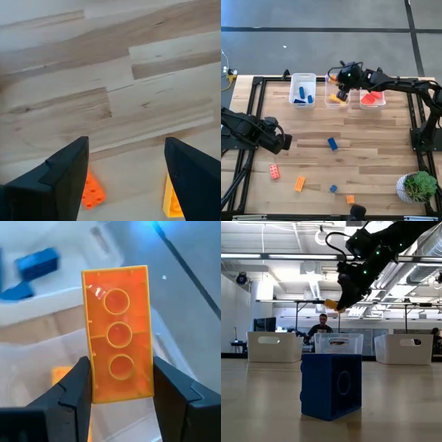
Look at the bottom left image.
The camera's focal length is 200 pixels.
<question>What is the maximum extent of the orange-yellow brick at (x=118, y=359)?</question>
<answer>0.06 m</answer>
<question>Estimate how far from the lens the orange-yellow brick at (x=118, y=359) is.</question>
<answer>0.09 m</answer>
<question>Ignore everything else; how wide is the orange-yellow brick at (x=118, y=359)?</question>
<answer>0.03 m</answer>
